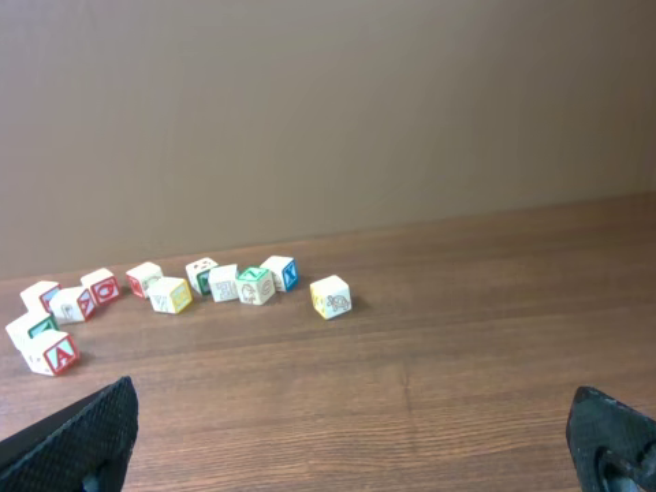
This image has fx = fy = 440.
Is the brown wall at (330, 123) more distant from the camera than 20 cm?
yes
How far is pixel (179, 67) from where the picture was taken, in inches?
Estimated at 21.4 in.
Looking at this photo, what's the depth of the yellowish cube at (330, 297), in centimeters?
Its depth is about 44.7 cm.
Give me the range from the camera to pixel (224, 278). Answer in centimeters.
The camera is 50.4 cm from pixel (224, 278).
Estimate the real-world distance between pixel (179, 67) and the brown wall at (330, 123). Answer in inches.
Straight line: 7.6 in.
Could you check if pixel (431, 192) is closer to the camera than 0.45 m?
no
